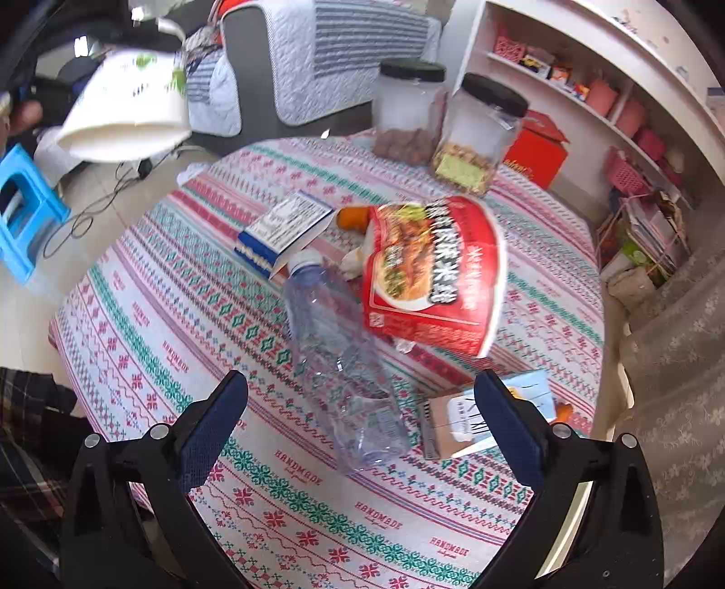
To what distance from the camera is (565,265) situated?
12.81 inches

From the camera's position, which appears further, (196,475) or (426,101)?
(426,101)

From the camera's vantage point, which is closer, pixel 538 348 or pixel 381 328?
pixel 381 328

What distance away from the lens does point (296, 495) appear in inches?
6.57

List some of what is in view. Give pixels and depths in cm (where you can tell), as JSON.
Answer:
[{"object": "small beige carton", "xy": [457, 426], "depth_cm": 17.8}, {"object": "red instant-noodle bowl", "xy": [434, 272], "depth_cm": 16.3}, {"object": "blue-and-white box", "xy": [285, 231], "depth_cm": 27.0}, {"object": "crushed clear plastic bottle", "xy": [340, 358]}]

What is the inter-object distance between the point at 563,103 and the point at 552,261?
909 millimetres

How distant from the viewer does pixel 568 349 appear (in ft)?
0.840

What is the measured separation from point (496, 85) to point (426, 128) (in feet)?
0.403

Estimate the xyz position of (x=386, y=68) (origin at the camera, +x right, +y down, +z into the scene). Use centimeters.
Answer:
(3.0, -30.0, 27.8)

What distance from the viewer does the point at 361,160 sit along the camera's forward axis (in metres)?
0.389

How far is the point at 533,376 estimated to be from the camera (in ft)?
0.668

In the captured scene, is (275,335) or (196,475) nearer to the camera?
(196,475)

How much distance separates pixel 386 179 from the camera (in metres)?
0.364

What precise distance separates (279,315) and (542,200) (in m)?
0.458

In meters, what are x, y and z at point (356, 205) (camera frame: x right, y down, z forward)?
(-0.008, -0.109, 0.327)

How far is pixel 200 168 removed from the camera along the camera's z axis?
0.651 meters

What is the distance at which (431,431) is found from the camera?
0.180 m

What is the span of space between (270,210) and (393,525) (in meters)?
0.321
